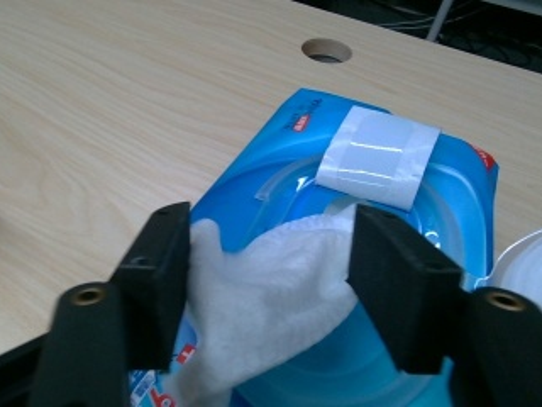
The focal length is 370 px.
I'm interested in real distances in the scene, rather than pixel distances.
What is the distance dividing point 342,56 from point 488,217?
0.264m

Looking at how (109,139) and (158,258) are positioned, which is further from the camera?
(109,139)

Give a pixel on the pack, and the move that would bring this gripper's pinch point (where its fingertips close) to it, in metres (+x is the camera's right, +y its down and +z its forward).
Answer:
(283,170), offset (0.007, -0.021, 0.045)

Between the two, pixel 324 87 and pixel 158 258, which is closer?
pixel 158 258

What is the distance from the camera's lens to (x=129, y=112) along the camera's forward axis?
277 mm

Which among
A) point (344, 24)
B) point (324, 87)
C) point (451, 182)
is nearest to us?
point (451, 182)

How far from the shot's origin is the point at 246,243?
0.126 meters

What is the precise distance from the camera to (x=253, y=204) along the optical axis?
0.489ft

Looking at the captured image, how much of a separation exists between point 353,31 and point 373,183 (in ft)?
1.019

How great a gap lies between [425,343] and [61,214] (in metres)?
0.208

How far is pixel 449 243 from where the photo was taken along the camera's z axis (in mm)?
136

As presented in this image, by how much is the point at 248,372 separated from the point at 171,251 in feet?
0.115

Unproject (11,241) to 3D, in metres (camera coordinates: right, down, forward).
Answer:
(-0.148, 0.022, 0.195)

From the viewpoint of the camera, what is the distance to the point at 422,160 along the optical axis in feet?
0.483

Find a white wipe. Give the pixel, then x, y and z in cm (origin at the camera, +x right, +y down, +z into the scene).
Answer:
[266, 280], at (-0.1, 2.0, 9.6)

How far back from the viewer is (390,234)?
0.083m

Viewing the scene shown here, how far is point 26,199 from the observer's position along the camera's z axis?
0.704 ft

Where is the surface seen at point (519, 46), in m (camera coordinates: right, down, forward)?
(1.236, -0.787, 1.966)

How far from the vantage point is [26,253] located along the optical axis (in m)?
0.191
